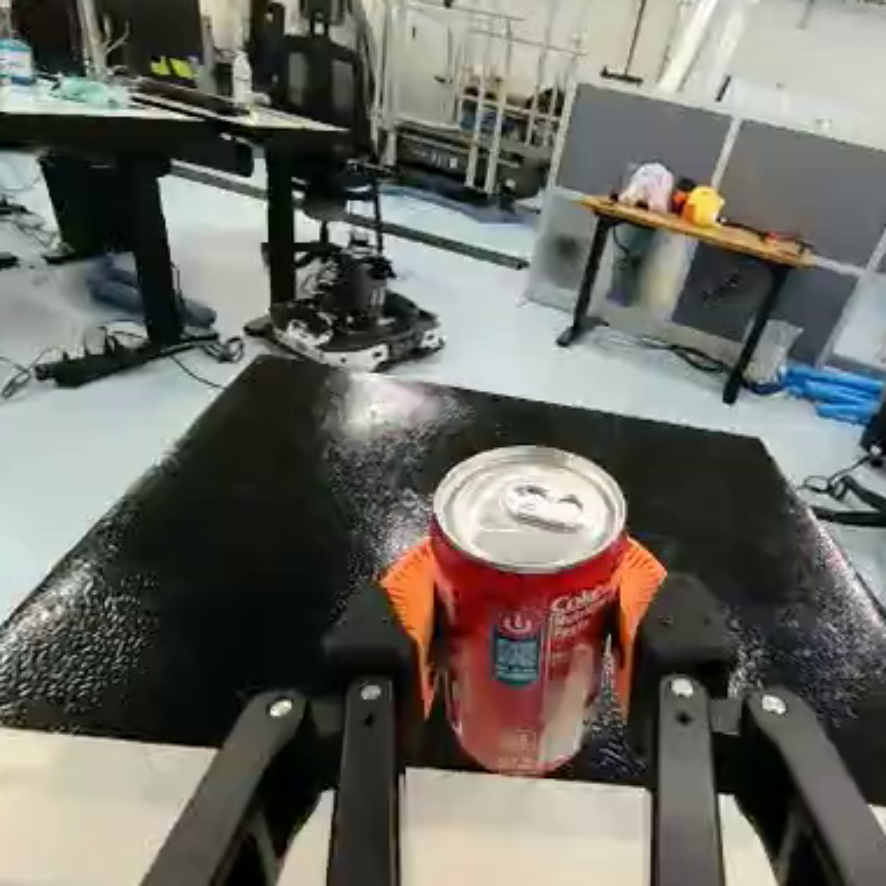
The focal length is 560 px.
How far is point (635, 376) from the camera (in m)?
2.761
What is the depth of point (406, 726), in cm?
13.2
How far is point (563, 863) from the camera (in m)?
0.201
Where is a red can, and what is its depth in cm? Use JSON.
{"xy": [528, 518], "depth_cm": 16.2}
